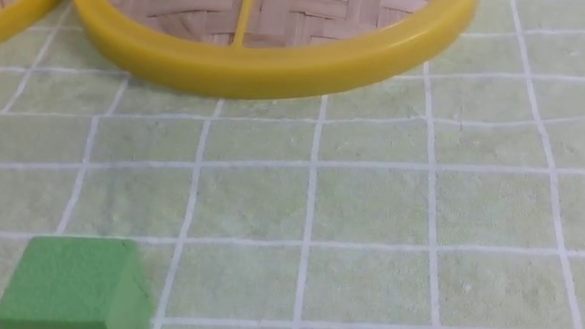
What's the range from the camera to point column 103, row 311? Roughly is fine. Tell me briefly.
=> The depth is 24 cm.
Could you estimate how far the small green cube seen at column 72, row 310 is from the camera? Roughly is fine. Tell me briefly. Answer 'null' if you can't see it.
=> I'd say 24 cm.
